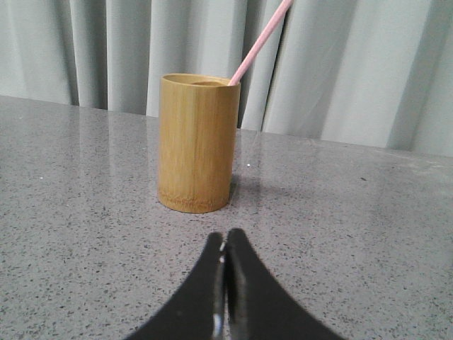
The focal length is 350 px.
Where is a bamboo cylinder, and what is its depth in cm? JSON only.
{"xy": [197, 143], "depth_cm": 32.4}
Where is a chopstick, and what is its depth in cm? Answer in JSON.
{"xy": [260, 41], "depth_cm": 31.8}
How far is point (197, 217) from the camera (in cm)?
34.4
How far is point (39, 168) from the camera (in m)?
0.422
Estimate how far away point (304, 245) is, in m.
0.317
